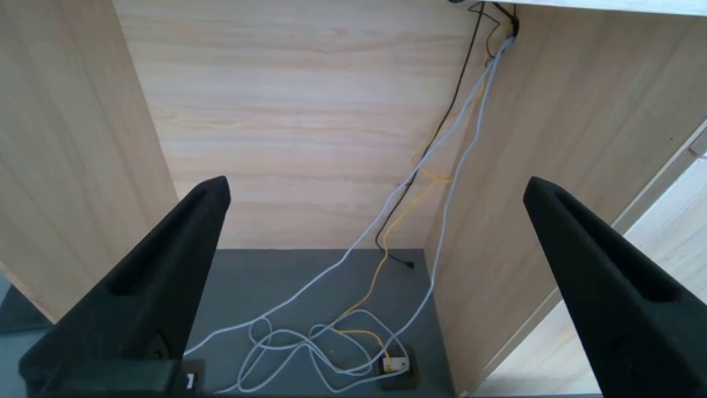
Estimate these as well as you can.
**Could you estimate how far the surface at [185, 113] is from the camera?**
About 87.9cm

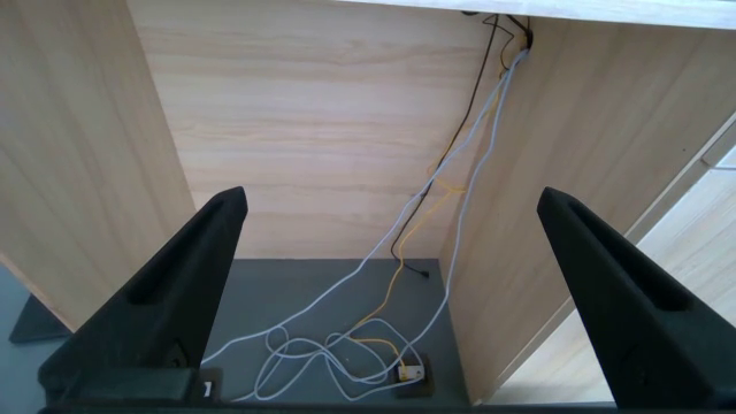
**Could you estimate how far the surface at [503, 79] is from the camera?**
About 80.2cm

